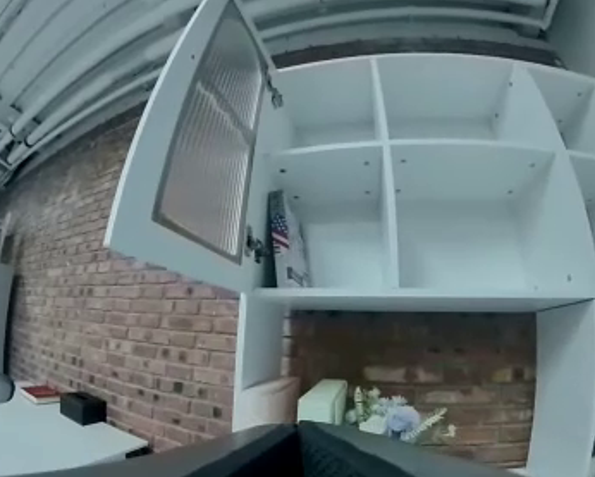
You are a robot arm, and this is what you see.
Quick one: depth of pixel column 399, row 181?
652 millimetres
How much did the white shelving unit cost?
I can't tell the price of the shelving unit from the photo.
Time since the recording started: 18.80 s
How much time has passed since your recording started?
18.80 seconds
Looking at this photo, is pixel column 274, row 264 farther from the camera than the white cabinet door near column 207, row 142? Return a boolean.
true
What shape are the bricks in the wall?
Rectangular
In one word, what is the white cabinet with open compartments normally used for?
Storage
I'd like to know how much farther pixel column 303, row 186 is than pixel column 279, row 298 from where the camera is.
188 millimetres
